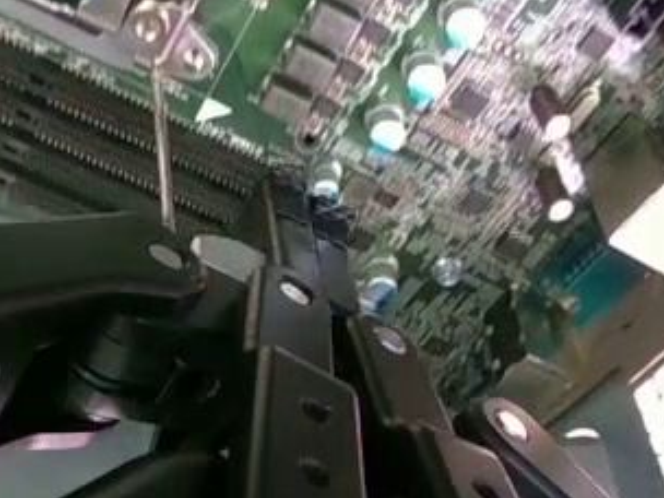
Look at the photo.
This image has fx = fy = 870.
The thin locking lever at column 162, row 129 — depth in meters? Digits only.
0.199
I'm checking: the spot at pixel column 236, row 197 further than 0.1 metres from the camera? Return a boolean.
true
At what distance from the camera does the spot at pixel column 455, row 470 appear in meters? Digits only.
0.095
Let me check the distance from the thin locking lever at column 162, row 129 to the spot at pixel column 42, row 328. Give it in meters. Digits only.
0.112
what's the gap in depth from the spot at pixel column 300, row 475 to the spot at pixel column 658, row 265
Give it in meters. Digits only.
0.111
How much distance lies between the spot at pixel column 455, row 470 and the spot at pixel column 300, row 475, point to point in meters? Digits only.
0.022
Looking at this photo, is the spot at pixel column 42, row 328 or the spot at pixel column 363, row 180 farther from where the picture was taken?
spot at pixel column 363, row 180
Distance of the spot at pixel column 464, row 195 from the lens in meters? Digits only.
0.215
